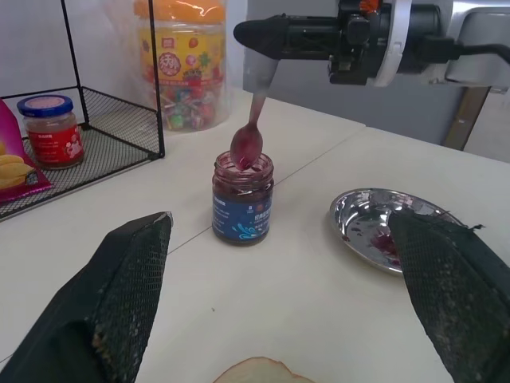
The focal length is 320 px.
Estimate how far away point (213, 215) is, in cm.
29.6
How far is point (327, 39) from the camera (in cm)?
22.2
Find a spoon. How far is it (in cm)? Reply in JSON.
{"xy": [249, 132], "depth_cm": 26.8}
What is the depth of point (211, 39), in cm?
48.2
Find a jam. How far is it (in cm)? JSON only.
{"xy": [243, 199], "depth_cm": 27.2}
